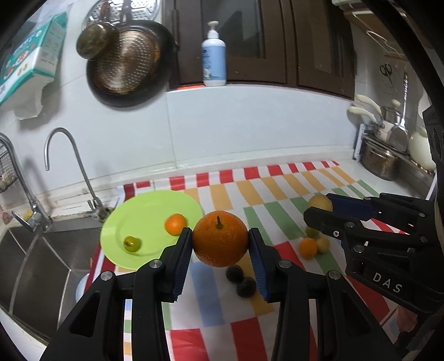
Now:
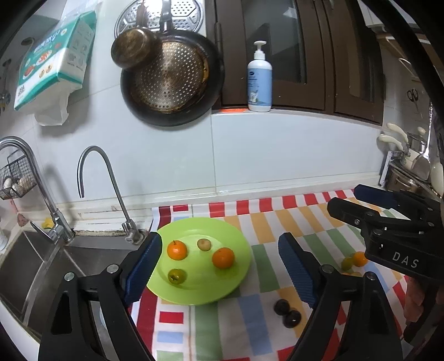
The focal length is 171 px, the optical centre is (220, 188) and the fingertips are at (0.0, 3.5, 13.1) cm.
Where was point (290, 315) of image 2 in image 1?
[243, 282]
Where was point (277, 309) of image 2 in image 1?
[229, 275]
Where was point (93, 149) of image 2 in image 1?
[59, 130]
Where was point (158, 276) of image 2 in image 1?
[116, 246]
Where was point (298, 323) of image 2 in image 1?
[253, 291]
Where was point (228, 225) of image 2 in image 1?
[187, 196]
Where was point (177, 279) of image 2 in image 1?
[131, 246]
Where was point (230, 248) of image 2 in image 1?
[182, 214]
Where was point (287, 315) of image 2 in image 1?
[240, 282]
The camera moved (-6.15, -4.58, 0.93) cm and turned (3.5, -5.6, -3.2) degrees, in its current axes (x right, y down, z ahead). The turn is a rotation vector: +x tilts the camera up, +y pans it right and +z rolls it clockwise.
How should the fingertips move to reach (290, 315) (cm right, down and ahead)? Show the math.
In image 1: (243, 282)
Lens distortion: too large to triangulate
Depth ~ 18.2 cm
Right of the camera ~ 10.3 cm
Down from the camera ~ 18.6 cm
Offset = (right, down, depth) - fingertips = (10.3, 18.6, 18.2) - (0.0, 3.5, 13.1) = (10.3, 15.1, 5.1) cm
Would the fingertips close on that exact spot? no
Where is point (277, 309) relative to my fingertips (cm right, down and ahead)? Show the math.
In image 1: (229, 275)
Lens distortion: too large to triangulate
Depth ~ 20.1 cm
Right of the camera ~ 8.6 cm
Down from the camera ~ 18.2 cm
Offset = (right, down, depth) - fingertips = (8.6, 18.2, 20.1) - (0.0, 3.5, 13.1) = (8.6, 14.7, 7.0) cm
Would the fingertips close on that exact spot? no
